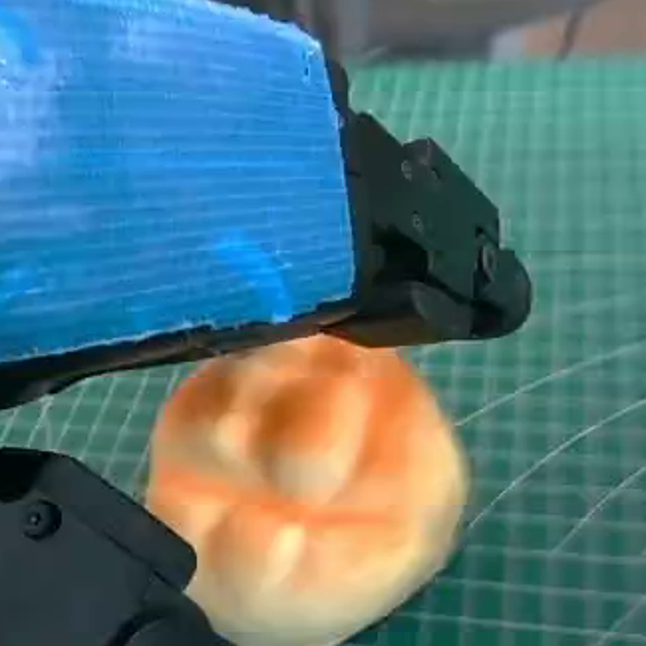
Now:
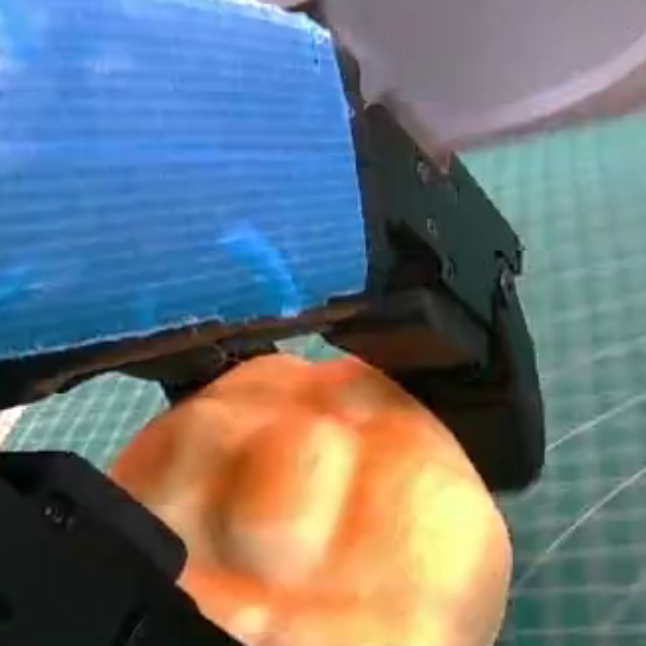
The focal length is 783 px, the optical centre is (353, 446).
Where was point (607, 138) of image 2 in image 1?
[609, 78]
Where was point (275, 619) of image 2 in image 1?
[306, 530]
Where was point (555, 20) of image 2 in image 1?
out of view
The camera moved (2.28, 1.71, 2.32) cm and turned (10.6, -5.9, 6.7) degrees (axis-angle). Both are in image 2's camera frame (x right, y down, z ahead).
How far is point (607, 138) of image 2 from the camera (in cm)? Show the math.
Match in image 1: (609, 78)
Lens distortion: small
Corrected for the turn = (609, 78) rotated by (-10.6, 5.9, -6.7) degrees = (644, 202)
Shift in y = 202 - 138 = 64 px
Pixels from centre = 202 - 446 = -244 px
Depth = (focal length * move down - pixels from centre * move ahead) / shift = (783 * 1.71 - (-244) * 2.32) / 64 = (1338.93 - (-566.08)) / 64 = 1905.01 / 64 = 29.8 cm
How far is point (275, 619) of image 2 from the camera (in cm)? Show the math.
Match in image 1: (306, 530)
Lens distortion: small
Corrected for the turn = (306, 530) rotated by (-10.6, 5.9, -6.7) degrees = (406, 681)
Shift in x = 406 - 275 = 131 px
Pixels from centre = 406 - 353 = 53 px
Depth = (focal length * move right - pixels from centre * move ahead) / shift = (783 * 2.28 - 53 * 2.32) / 131 = (1785.24 - 122.96) / 131 = 1662.28 / 131 = 12.7 cm
